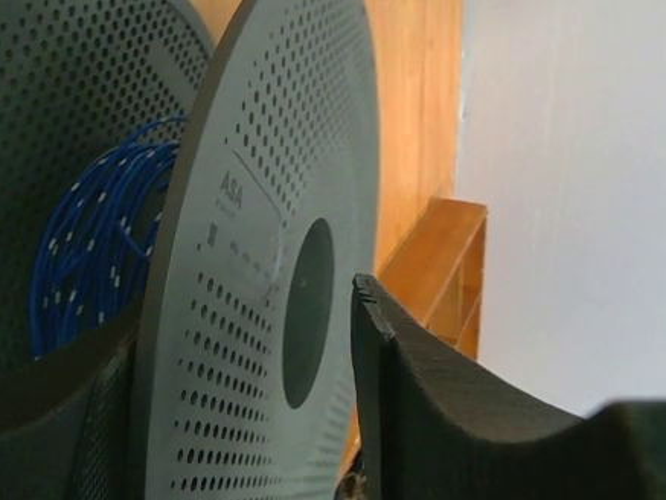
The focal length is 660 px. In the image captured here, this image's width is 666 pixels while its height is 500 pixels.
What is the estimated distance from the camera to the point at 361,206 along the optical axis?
0.231 meters

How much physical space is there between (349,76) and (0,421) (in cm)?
14.6

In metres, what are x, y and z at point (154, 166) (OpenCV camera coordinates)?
(-0.058, -0.027, 0.208)

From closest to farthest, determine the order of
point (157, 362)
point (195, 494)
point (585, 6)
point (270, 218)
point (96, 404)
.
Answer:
point (96, 404) → point (157, 362) → point (195, 494) → point (270, 218) → point (585, 6)

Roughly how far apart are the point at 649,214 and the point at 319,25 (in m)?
0.543

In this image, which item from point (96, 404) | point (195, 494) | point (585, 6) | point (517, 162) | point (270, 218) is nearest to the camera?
point (96, 404)

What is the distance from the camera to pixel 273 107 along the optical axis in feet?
0.447

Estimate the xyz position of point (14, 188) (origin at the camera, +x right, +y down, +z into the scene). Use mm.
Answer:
(-88, -17, 176)

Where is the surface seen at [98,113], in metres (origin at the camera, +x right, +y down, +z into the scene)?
(-0.074, -0.043, 0.200)

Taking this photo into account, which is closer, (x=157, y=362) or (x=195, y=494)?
(x=157, y=362)

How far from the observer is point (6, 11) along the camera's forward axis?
0.163 meters

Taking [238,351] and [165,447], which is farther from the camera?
[238,351]

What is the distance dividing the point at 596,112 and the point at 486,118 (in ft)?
0.321

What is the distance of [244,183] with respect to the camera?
128mm

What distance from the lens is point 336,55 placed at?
0.174m

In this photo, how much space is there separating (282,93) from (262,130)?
0.013m

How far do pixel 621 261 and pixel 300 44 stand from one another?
57.6 cm

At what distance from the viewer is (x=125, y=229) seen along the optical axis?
0.197 meters

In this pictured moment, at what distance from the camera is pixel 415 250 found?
1.760ft

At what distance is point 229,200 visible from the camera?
12.2 cm

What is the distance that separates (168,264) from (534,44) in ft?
1.840

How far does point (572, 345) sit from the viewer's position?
708mm

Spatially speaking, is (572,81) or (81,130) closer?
(81,130)
